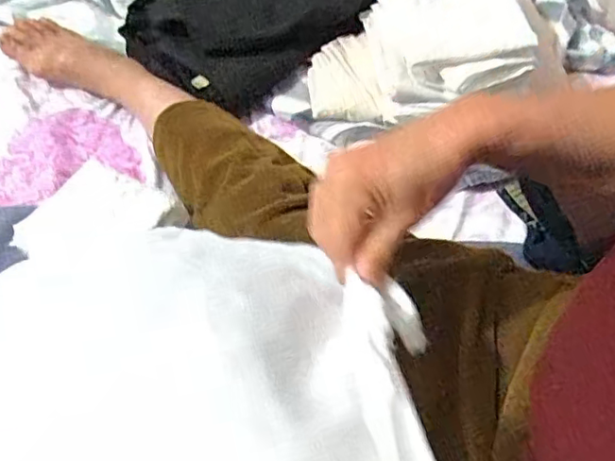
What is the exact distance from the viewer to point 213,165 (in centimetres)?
61.8

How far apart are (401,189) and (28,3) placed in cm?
82.1

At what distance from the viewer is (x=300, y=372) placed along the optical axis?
34.0 centimetres

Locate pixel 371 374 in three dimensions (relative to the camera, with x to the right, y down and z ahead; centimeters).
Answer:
(3.6, 8.1, 34.8)

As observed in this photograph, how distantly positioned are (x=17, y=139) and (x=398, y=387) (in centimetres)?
63.6

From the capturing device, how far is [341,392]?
331mm

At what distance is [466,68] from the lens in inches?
25.75

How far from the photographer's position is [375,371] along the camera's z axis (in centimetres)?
34.9

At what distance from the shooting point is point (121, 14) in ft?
2.92

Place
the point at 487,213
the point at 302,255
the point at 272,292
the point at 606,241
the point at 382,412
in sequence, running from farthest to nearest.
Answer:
1. the point at 487,213
2. the point at 606,241
3. the point at 302,255
4. the point at 272,292
5. the point at 382,412

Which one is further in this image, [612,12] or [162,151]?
[612,12]

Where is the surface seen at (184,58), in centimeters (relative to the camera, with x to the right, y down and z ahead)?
(-16.2, -22.8, 78.9)

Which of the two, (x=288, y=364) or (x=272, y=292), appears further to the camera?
(x=272, y=292)

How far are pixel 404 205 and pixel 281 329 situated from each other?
0.11 meters

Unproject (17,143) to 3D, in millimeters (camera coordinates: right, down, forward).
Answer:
(-370, -112, 760)

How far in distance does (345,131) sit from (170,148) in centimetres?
20.9

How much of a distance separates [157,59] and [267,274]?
0.50 meters

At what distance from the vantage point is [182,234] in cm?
46.8

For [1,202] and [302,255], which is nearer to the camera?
[302,255]

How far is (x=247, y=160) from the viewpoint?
62.4cm

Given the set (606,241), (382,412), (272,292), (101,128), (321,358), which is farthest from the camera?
(101,128)

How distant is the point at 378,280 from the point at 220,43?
508 millimetres

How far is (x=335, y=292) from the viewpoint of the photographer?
0.41 m
